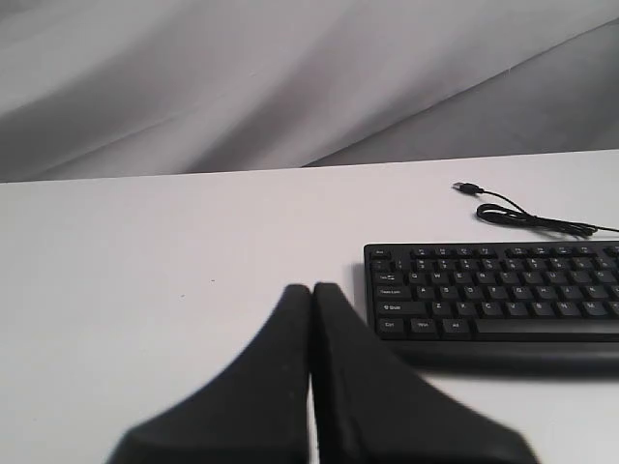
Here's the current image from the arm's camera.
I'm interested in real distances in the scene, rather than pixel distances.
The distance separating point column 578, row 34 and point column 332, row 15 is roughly 40.1 centimeters.
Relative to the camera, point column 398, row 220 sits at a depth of 52.4 centimeters.
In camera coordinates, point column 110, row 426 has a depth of 33.2 centimeters.
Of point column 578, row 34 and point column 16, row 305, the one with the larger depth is point column 578, row 34.
